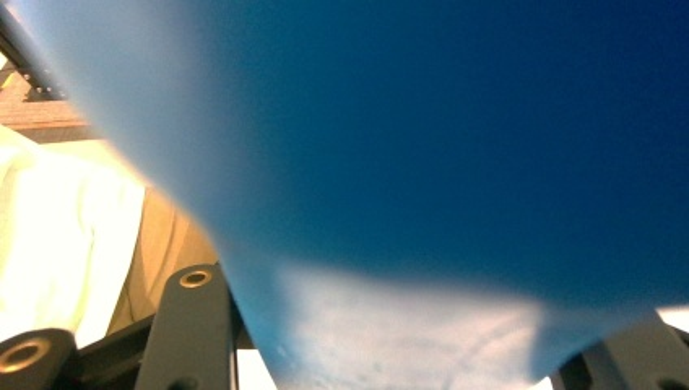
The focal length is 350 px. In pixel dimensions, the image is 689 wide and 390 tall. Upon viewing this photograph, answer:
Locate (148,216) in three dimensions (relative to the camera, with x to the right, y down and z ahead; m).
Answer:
(-0.213, 0.024, 0.385)

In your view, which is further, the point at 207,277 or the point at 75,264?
the point at 75,264

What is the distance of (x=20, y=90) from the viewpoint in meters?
1.403

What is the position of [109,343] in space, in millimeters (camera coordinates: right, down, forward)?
(-45, 28, 67)

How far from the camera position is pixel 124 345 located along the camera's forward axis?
0.068m

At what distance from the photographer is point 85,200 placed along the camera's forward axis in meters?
0.365

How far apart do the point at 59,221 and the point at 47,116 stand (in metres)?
1.345

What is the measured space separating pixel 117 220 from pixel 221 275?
1.168ft

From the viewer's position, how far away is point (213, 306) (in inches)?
2.70

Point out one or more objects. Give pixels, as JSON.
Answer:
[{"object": "bottle", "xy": [454, 147]}]

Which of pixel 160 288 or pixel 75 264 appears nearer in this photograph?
pixel 75 264

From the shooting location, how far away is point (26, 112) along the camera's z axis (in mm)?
1339

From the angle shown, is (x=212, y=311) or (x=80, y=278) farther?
(x=80, y=278)

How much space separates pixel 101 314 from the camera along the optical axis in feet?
1.066

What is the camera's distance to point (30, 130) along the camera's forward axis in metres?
1.292

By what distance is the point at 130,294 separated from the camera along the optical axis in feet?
1.208

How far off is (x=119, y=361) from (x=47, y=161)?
44.3 cm
